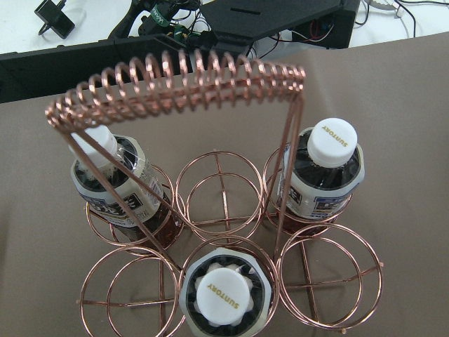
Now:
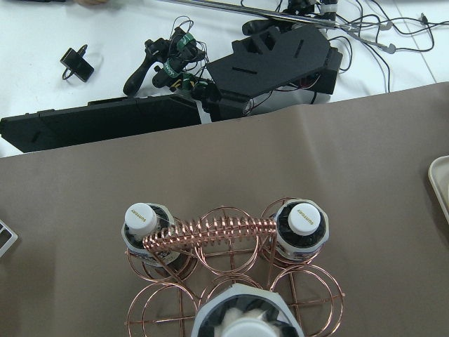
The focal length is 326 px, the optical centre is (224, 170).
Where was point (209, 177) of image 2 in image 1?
[201, 132]
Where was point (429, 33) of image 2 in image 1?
out of view
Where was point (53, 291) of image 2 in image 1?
[4, 267]
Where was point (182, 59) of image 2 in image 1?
[172, 2]
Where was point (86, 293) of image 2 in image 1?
[44, 269]
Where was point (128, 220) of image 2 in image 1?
hidden
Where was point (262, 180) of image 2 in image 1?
[266, 135]
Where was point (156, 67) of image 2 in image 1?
[143, 17]
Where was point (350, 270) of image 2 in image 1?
[378, 243]
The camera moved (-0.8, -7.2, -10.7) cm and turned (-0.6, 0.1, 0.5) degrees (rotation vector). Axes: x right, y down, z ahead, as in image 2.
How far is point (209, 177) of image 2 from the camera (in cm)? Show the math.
Match in image 1: (201, 132)
Lens distortion: small
Without the rotation = (201, 132) rotated by (0.6, -0.1, -0.5) degrees = (200, 129)
Shift in y = 129 - 177 = -48 px
Pixels from centre = 129 - 170 = -41 px
Depth = (focal length * move down - pixels from centre * move ahead) / shift = (326 * (-7.2) - (-41) * (-10.7)) / (-48) = (-2347.2 - 438.7) / (-48) = -2785.9 / (-48) = 58.0 cm
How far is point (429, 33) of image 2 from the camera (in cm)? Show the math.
Match in image 1: out of view, so can't triangulate
Estimated depth: about 79.3 cm
